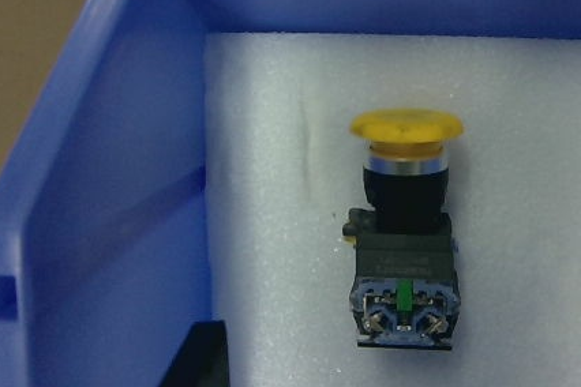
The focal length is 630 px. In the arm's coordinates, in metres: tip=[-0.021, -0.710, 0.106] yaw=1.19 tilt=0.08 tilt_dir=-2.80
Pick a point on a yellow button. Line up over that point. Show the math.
Yellow button: pixel (404, 228)
Spot straight below the gripper: (412, 270)
Error right in the picture ≈ -0.003 m
Error up in the picture ≈ 0.013 m
Picture right, in the arm's axes = (cos(yaw), sin(yaw)) = (cos(1.19), sin(1.19)) = (0.372, 0.928)
Picture up, in the arm's axes = (-sin(yaw), cos(yaw)) = (-0.928, 0.372)
Move = error right × picture right + error up × picture up = -0.003 × (0.372, 0.928) + 0.013 × (-0.928, 0.372) = (-0.013, 0.002) m
New position = tip + move = (-0.021, -0.710) + (-0.013, 0.002) = (-0.034, -0.708) m
Distance to move = √((-0.013)² + 0.002²) = 0.013 m
Lined up before moving (within 0.02 m)? 0.013 < 0.02, so yes
